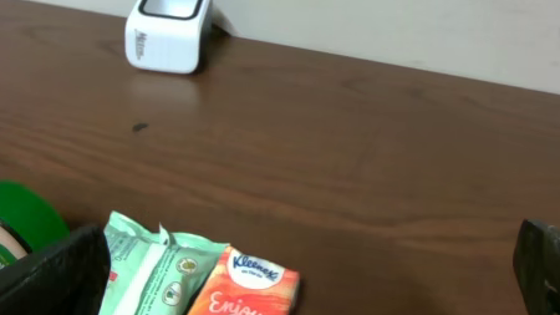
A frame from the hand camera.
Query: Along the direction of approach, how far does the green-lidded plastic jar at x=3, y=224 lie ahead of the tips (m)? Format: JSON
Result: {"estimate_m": 0.095}
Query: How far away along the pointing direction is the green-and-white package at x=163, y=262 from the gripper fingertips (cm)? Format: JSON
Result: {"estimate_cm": 10.4}
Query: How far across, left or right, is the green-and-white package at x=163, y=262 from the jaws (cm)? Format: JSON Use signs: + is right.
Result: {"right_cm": -8.3}
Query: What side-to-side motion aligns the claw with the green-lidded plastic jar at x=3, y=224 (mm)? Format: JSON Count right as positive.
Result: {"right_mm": -161}
